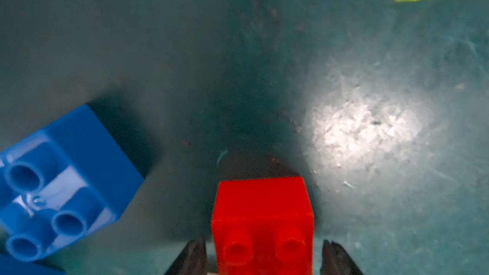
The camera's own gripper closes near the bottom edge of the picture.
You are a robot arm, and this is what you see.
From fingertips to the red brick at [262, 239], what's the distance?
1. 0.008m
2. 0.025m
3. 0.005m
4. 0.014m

2. 0.025m

